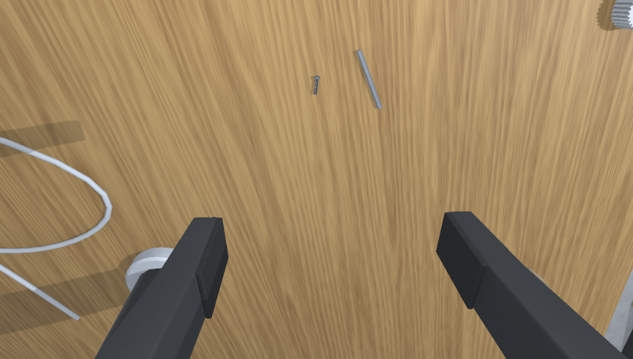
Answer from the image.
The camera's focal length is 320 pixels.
Operator: Give the depth of the spot at pixel (407,28) relative to the camera. Use m.
Robot: 0.293
Operator: Give the depth of the bolt near (316,84) relative to the camera. Use m.
Robot: 0.309
Operator: Give the depth of the spot at pixel (569,282) relative to the camera. Use m.
Robot: 0.476
Operator: Give the depth of the spot at pixel (235,94) relative to the camera. Use m.
Robot: 0.314
Operator: Give the depth of the spot at pixel (345,96) relative to the camera. Use m.
Robot: 0.321
Operator: Give the depth of the spot at pixel (50,229) relative to the camera. Use m.
Robot: 0.378
Operator: What's the depth to the spot at pixel (320,205)? Use m.
Robot: 0.383
